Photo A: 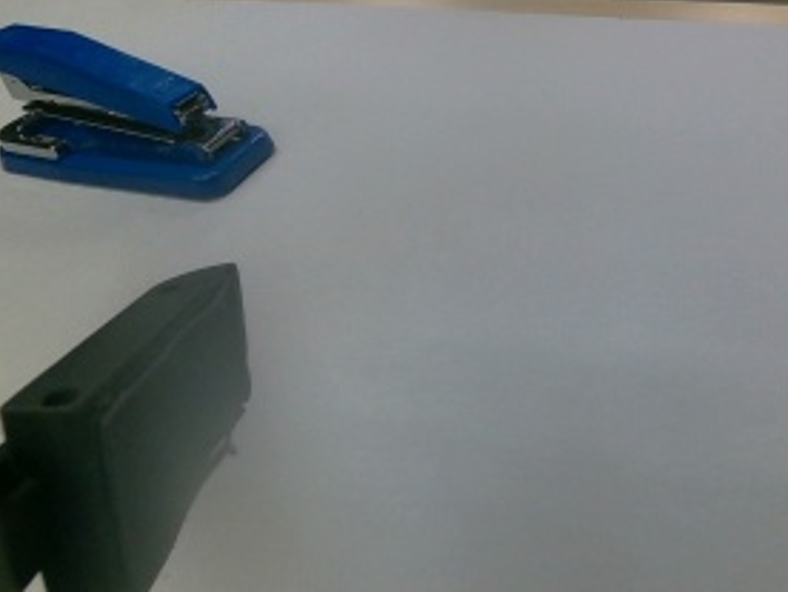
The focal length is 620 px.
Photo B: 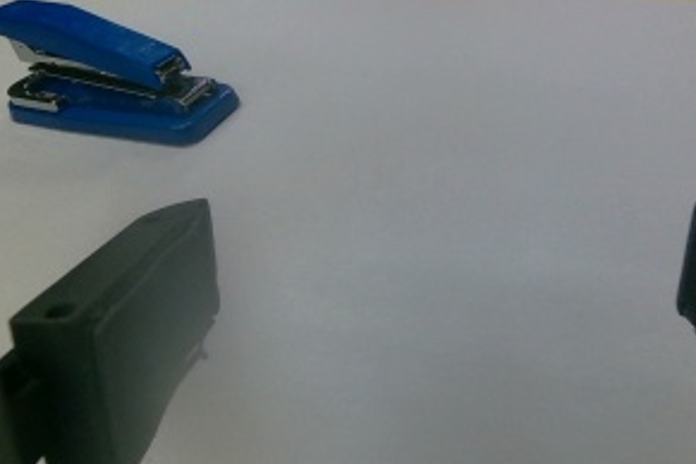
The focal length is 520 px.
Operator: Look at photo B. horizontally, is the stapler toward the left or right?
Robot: left
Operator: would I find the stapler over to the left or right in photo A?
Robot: left
